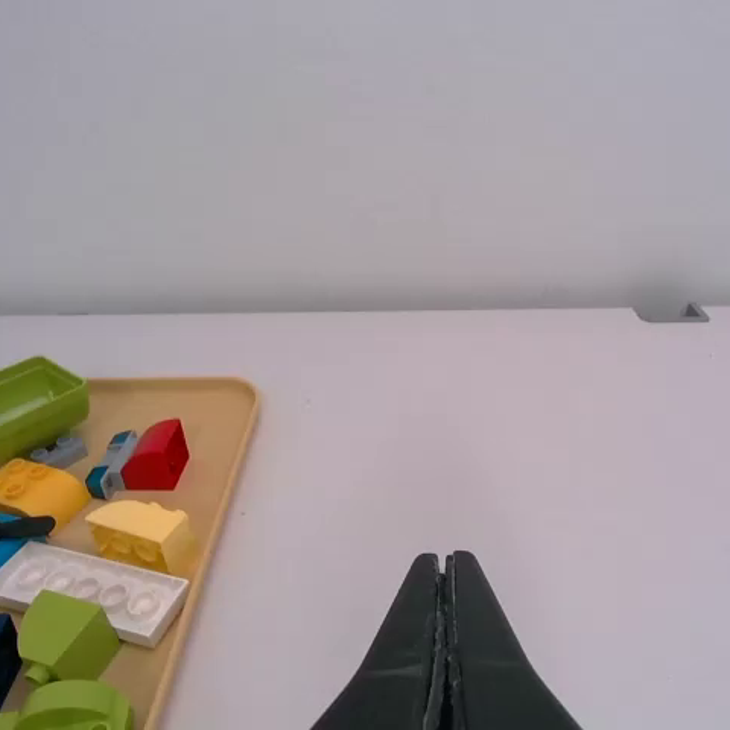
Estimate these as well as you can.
Q: How far apart are the jaw tips and the pale yellow brick at (146, 536)? Report lengths in metres.
A: About 0.251 m
Q: please estimate depth for the orange-yellow curved brick at (37, 490)
Report lengths in metres.
A: About 0.334 m
Q: how much do we shift the wrist sideways to center the fingers on the orange-yellow curved brick at (37, 490)
Report lengths in metres.
A: Left: 0.227 m
